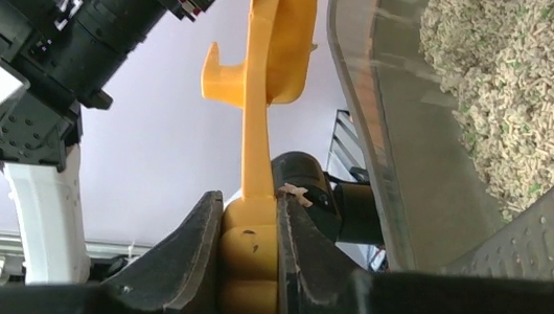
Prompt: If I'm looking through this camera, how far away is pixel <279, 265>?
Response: 4 inches

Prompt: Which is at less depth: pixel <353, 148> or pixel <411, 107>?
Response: pixel <411, 107>

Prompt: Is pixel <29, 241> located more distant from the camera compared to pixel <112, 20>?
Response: yep

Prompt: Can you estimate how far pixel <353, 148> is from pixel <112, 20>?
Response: 16 inches

